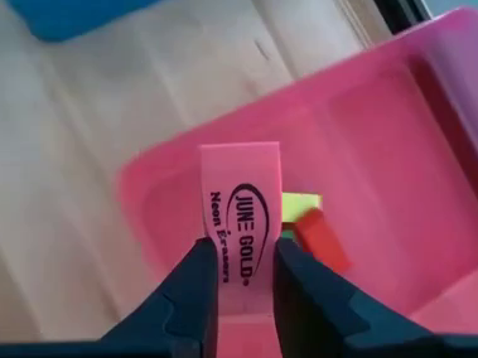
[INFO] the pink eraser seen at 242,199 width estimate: 19 mm
